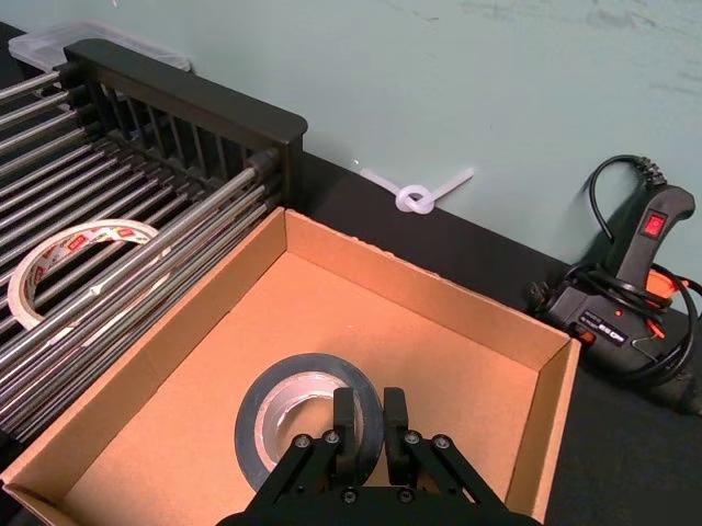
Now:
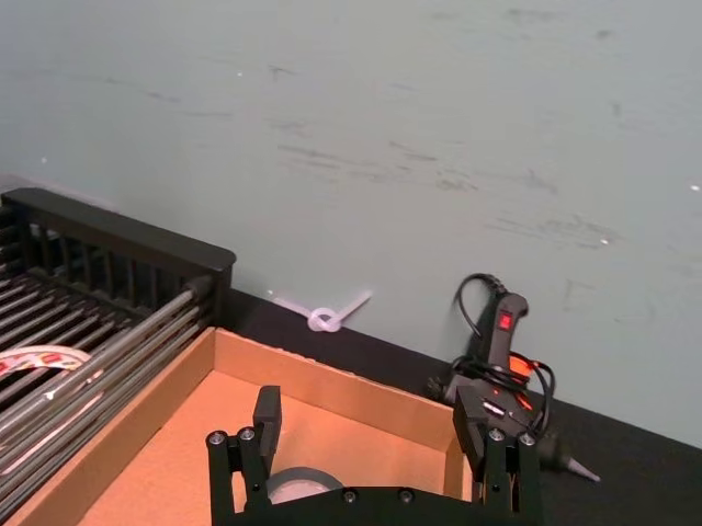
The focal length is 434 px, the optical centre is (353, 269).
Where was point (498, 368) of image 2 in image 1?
[628, 287]
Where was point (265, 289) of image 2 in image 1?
[351, 159]
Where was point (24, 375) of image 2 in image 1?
[103, 248]
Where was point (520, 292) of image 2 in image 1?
[683, 186]
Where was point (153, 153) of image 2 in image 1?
out of view
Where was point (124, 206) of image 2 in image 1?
[198, 57]
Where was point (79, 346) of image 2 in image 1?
[153, 220]
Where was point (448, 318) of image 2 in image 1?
[571, 208]
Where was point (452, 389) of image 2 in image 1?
[560, 303]
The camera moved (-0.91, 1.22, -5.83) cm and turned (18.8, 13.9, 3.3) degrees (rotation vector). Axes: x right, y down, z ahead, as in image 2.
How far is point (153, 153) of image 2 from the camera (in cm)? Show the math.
Match in image 1: out of view, so can't triangulate
Estimated depth ≈ 41.7 cm
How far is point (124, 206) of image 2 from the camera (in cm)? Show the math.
Match in image 1: (198, 57)
Lens distortion: small
With the camera's turn undone = (198, 57) rotated by (-18.8, -13.9, -3.3) degrees = (80, 212)
Shift in x = 80 - 124 = -44 px
Pixels from centre = 80 - 353 = -273 px
Depth = (focal length × move right - pixels from centre × move ahead) / shift = (434 × (-0.91) - (-273) × (-5.83)) / (-44) = (-394.94 - 1591.59) / (-44) = -1986.53 / (-44) = 45.1 cm
